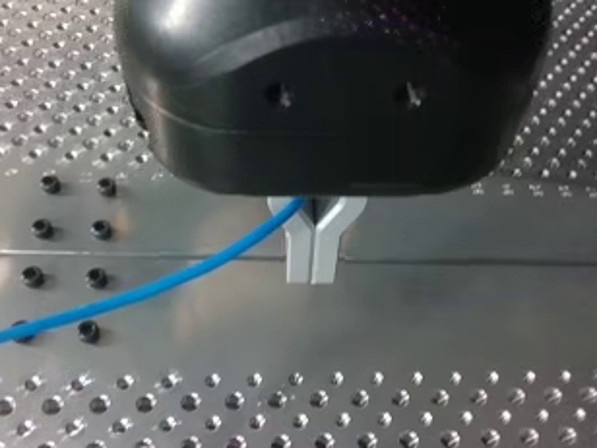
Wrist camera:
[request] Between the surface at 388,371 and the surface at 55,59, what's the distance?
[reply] 0.291 m.
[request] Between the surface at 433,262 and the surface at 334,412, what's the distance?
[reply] 0.110 m.
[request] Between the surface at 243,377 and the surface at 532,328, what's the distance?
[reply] 0.159 m.
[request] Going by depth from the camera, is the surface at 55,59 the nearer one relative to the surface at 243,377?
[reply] No.
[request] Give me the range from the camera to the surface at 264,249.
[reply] 0.324 m.
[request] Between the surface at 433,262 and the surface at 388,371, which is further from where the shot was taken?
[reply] The surface at 433,262.
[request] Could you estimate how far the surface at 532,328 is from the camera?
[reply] 0.324 m.
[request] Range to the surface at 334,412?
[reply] 0.275 m.
